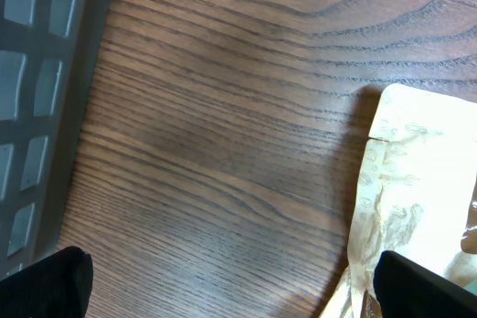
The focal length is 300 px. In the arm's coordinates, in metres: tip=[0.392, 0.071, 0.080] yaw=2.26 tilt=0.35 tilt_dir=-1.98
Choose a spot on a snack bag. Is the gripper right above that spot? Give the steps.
Snack bag: at (438, 209)
Spot straight below the gripper: (250, 196)
Gap right in the image ~ 0.081 m
Gap up in the image ~ 0.011 m (measured parallel to the ground, though from here the point appears below the landing spot)
Image right, in the arm's axes = (cos(yaw), sin(yaw)) = (cos(2.26), sin(2.26)) = (-0.636, 0.772)
Image up, in the arm's axes = (-sin(yaw), cos(yaw)) = (-0.772, -0.636)
Move = gap right * image right + gap up * image up = 0.081 * (-0.636, 0.772) + 0.011 * (-0.772, -0.636) = (-0.060, 0.056) m
Target = tip + move = (0.392, 0.071) + (-0.060, 0.056) = (0.332, 0.127) m
Length of the move = sqrt((-0.060)**2 + 0.056**2) = 0.082 m
Lined up (within 0.02 m)? 0.082 >= 0.02, so no
